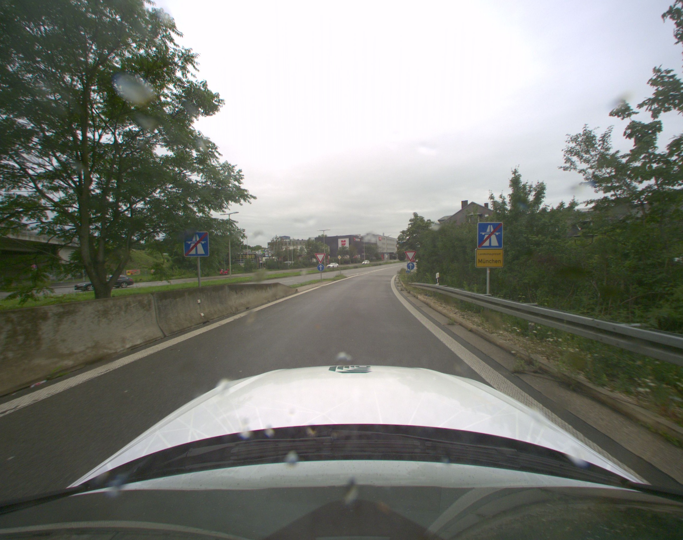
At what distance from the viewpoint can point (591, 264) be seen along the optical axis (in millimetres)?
7774

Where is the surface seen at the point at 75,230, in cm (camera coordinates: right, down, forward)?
(-975, -136, 919)

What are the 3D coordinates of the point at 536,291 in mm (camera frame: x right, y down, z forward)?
(5997, 719, 8051)

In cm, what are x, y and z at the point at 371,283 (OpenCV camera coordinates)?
(230, 137, 2321)

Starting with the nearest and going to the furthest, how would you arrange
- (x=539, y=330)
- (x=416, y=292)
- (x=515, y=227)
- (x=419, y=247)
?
1. (x=539, y=330)
2. (x=515, y=227)
3. (x=416, y=292)
4. (x=419, y=247)

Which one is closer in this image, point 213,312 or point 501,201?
point 213,312

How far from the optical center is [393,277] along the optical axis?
32.5 metres

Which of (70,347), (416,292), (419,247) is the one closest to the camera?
(70,347)

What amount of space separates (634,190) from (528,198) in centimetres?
386

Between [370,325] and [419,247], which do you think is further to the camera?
[419,247]

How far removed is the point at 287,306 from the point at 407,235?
1810 cm

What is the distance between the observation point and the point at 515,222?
969 centimetres

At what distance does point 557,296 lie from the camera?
26.3 feet

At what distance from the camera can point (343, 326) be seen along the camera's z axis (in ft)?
22.0

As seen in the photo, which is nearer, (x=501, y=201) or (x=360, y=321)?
(x=360, y=321)

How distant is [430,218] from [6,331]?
24552 mm

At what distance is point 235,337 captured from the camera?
18.6ft

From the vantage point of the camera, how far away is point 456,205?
27.7 ft

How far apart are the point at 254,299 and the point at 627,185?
11947 mm

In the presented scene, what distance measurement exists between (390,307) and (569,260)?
19.6 feet

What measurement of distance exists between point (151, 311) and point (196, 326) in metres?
1.25

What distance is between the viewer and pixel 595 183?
6263 millimetres

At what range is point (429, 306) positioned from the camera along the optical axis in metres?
10.5
